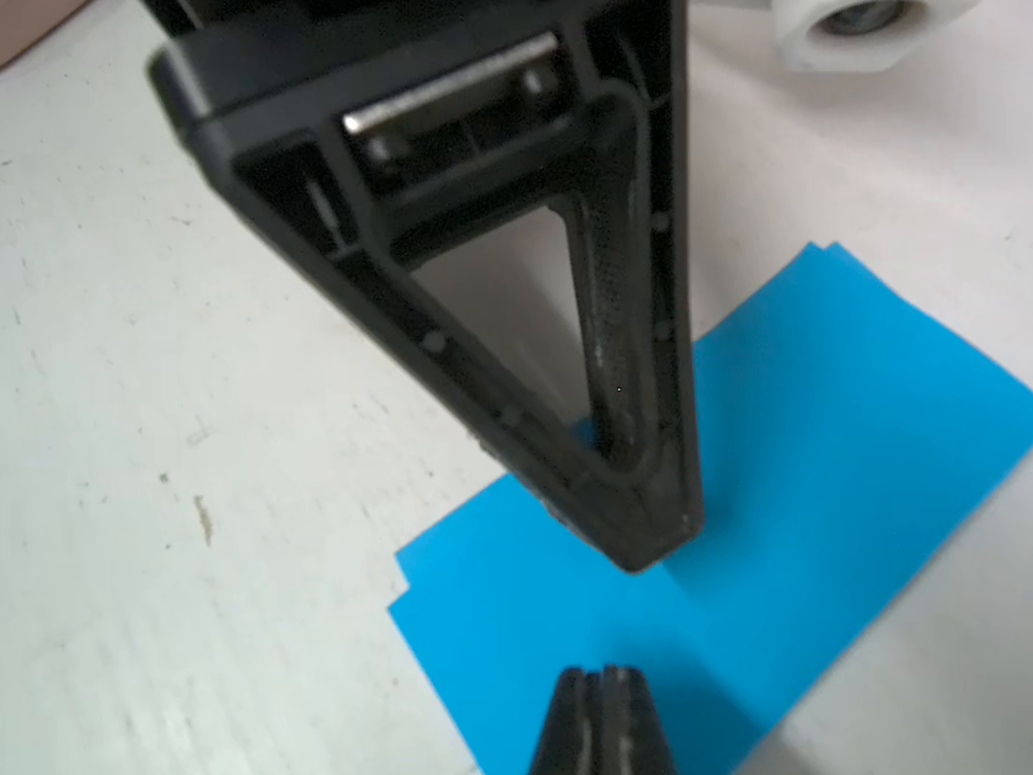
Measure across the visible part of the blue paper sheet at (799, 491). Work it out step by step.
Physical size ≈ 12.3 cm
Edge pixels: (465, 739), (982, 356)
Size in pixels = √((982 - 465)² + (739 - 356)²) = 643 px
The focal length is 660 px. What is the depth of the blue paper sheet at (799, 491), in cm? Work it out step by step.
Distance from the camera = focal length × physical size / size in pixels = 660 × 12.3 / 643 = 12.6 cm
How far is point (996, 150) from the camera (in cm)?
17.2
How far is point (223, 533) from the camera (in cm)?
12.8
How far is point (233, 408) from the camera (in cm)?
14.2
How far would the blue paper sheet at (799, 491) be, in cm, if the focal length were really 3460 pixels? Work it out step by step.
Distance from the camera = focal length × physical size / size in pixels = 3460 × 12.3 / 643 = 66.2 cm
